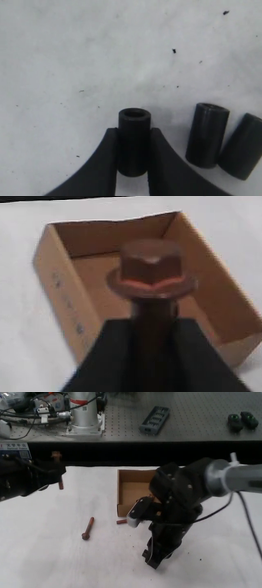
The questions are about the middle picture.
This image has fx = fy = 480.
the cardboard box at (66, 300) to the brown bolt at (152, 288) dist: 11.1 in.
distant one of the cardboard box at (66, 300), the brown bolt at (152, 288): The cardboard box.
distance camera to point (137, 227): 18.0 in.
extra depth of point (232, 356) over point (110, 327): 11.8 in.
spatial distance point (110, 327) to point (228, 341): 13.8 in.
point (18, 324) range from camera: 15.1 in.
